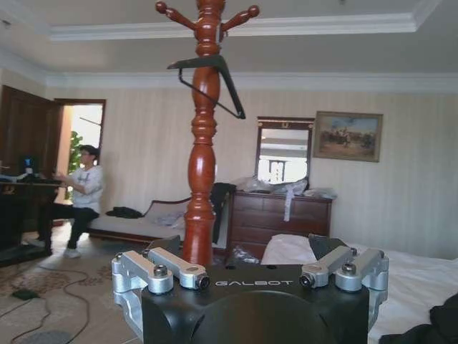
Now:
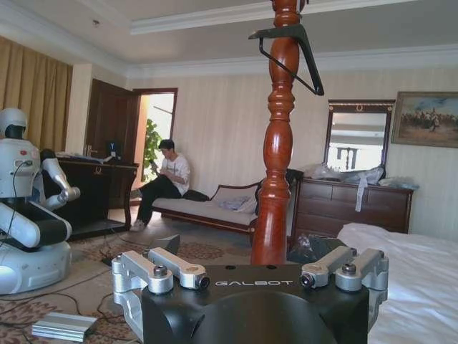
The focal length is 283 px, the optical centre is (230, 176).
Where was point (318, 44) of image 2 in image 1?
[247, 64]
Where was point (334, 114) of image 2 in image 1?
[263, 129]
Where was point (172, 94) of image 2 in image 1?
[99, 105]
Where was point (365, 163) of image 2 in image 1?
[293, 174]
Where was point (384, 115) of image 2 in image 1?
[306, 131]
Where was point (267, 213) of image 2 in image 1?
[192, 236]
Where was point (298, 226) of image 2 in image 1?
[232, 238]
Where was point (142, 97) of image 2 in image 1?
[65, 107]
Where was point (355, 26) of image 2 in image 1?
[278, 50]
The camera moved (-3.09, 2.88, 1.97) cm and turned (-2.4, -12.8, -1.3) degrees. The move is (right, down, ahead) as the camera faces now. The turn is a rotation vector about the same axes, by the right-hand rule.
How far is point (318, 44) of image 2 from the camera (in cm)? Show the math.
Match in image 1: (247, 64)
Lens distortion: small
Without the rotation = (247, 64) rotated by (2.4, 12.8, 1.3) degrees = (316, 46)
Parallax in x = 316 - 318 = -2 px, too small to triangulate
Depth ~ 340.0 cm
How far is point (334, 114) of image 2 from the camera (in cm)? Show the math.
Match in image 1: (263, 129)
Lens distortion: small
Without the rotation = (263, 129) rotated by (2.4, 12.8, 1.3) degrees = (332, 115)
Parallax in x = 332 - 334 = -2 px, too small to triangulate
Depth ~ 354.2 cm
